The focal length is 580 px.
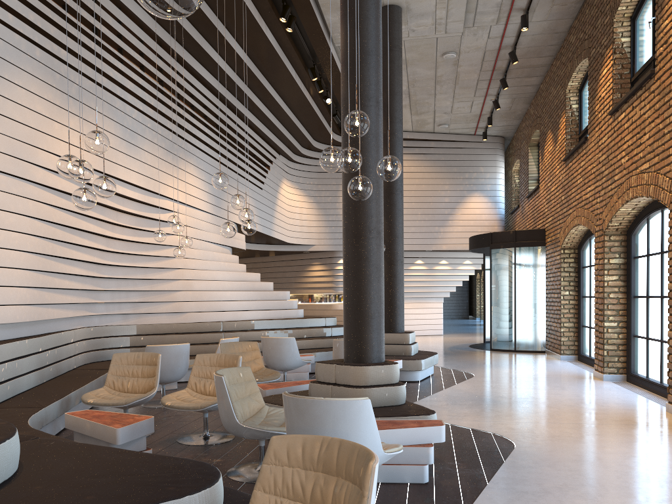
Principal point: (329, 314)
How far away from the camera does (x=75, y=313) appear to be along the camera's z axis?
7632 millimetres

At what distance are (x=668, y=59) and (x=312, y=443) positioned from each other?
6.39 metres

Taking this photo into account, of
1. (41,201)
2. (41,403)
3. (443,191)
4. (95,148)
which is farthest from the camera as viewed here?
(443,191)

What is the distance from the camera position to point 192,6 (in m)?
1.26

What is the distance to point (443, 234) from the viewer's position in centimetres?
1753

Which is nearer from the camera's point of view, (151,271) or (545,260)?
(151,271)

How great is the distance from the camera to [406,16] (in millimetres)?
9707

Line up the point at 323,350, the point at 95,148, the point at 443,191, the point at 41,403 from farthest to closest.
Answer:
the point at 443,191
the point at 323,350
the point at 41,403
the point at 95,148

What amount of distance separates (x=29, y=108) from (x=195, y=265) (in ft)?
13.9

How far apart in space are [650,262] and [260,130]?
29.6 ft

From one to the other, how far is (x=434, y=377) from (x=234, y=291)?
383cm

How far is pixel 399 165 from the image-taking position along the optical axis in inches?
149

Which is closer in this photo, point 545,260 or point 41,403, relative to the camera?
point 41,403

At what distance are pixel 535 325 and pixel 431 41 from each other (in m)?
6.38

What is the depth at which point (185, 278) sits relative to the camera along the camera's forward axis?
9.58 metres

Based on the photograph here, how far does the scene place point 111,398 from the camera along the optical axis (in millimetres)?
5535

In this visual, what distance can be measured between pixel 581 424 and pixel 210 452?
3615 millimetres

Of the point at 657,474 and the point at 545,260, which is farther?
the point at 545,260

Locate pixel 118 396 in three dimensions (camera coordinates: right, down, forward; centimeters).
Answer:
(-207, 80, 568)

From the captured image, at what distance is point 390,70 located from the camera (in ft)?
30.7

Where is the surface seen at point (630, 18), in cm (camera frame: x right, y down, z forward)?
(421, -414, 810)

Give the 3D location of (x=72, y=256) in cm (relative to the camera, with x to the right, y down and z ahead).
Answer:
(-310, -70, 699)

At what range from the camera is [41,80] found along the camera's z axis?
6068 mm
